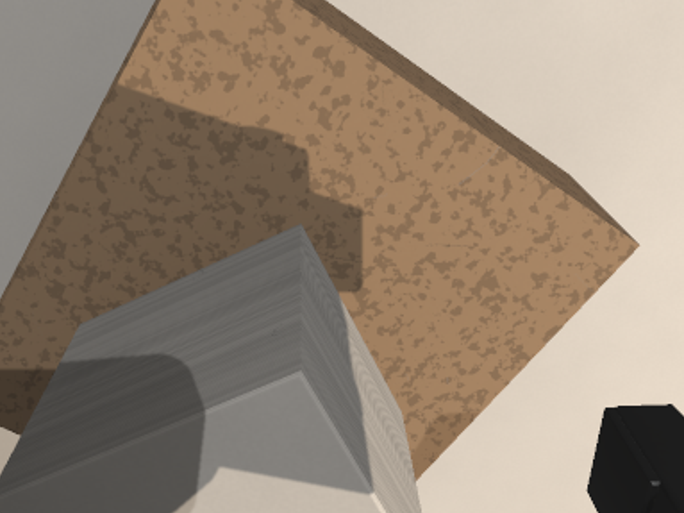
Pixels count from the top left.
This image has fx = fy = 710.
the spot at pixel (588,210) left-right relation to gripper = right
Tool tip up/down in camera frame to the box near (324,154) = up
forward end effector travel left to the box near (324,154) = 4.0 cm
the box near (324,154) horizontal side vs hand = right
lens-to-cube near (224,470) distance = 9.6 cm
end effector to the spot at pixel (588,210) axial = 4.0 cm
the spot at pixel (588,210) vert. offset from the gripper axis, wrist cam = up 2.3 cm
